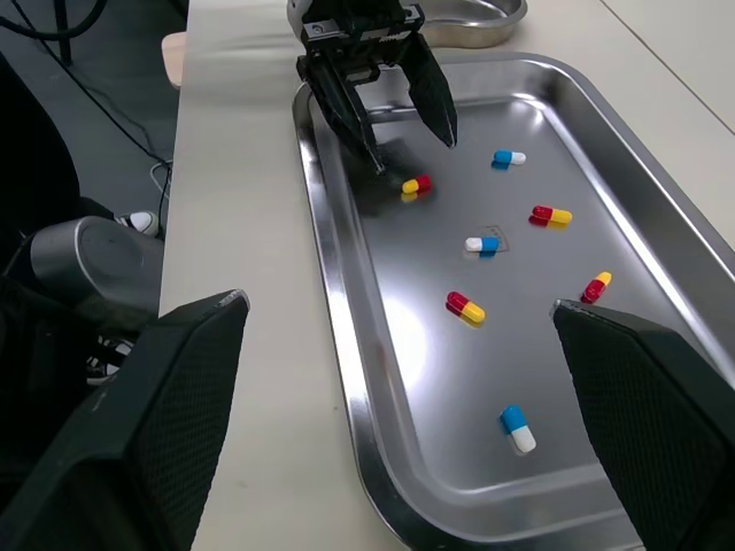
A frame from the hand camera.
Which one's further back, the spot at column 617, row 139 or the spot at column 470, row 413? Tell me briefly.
The spot at column 617, row 139 sits farther back.
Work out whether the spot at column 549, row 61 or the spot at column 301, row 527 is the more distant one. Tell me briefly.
It would be the spot at column 549, row 61.
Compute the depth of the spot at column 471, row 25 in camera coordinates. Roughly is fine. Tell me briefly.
The depth is 35 centimetres.
